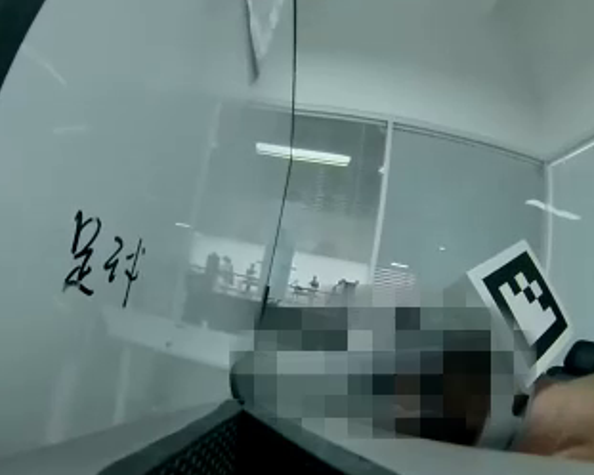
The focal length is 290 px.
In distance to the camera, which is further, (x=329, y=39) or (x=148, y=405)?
(x=329, y=39)

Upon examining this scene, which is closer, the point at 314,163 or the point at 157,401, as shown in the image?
the point at 157,401

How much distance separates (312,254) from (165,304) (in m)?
1.72

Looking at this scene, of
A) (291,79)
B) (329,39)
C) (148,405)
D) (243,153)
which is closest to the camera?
(148,405)

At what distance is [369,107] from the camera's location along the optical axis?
1957 mm

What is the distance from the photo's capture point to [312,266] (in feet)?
6.06

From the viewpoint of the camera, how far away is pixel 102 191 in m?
0.08

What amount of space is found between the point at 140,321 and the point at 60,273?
6.4 cm

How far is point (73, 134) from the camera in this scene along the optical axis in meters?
0.06

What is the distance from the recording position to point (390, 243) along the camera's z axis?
1.86 meters

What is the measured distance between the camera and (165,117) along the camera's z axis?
114mm

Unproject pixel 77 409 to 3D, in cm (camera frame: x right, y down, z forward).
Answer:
(-7.7, 6.3, 7.4)

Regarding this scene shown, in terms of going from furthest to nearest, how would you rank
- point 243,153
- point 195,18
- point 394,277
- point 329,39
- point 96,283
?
point 329,39 → point 394,277 → point 243,153 → point 195,18 → point 96,283

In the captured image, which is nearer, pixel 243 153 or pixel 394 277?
pixel 243 153

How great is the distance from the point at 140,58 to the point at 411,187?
2011mm

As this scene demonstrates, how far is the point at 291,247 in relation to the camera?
1860mm

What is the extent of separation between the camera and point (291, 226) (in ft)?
6.16

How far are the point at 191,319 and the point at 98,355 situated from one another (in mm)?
121

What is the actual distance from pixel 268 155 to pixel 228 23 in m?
0.32

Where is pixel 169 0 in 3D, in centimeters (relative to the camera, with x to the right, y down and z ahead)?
(-4.7, -9.9, 9.3)

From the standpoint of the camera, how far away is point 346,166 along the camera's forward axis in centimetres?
192.3

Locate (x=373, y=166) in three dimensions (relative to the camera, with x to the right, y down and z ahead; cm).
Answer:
(51.2, -46.8, 192.2)

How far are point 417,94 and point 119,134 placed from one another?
7.639ft
